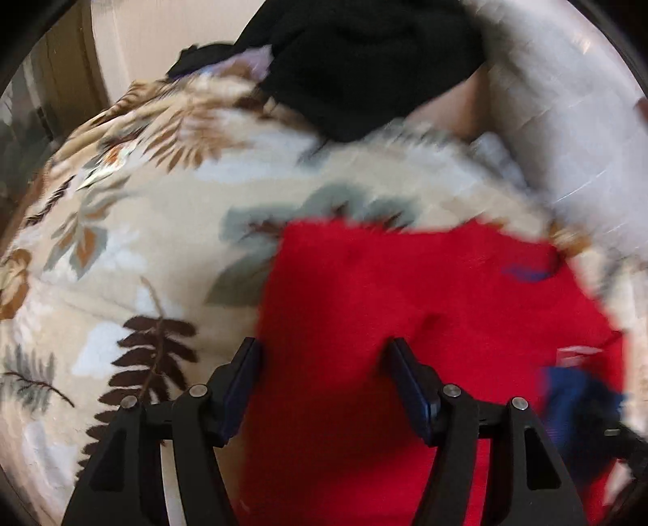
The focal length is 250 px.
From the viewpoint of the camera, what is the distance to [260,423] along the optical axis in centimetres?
9.8

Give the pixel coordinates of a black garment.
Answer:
[365, 61]

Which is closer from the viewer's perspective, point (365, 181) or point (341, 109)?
point (365, 181)

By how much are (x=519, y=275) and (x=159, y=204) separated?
316 millimetres

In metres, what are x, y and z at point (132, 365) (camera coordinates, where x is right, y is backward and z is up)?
(-0.119, -0.114, -0.054)

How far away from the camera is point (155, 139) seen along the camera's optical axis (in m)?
0.227

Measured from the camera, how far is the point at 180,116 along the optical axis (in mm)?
241

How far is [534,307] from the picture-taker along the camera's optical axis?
143mm

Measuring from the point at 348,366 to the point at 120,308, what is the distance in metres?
0.157

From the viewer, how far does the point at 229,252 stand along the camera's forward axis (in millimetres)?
161

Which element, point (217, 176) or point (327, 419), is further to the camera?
point (217, 176)

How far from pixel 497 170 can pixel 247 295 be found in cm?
29.1

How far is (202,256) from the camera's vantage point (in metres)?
0.158

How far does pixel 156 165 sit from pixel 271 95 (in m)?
0.164

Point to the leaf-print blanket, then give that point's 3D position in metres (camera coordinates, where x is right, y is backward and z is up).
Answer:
(122, 243), at (-0.170, -0.158, 0.029)

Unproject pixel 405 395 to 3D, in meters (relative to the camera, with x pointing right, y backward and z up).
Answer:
(0.032, -0.084, -0.045)

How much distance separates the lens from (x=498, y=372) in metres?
0.114

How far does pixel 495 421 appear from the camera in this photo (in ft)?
0.193

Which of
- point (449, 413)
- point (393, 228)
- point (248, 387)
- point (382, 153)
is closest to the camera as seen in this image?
point (449, 413)
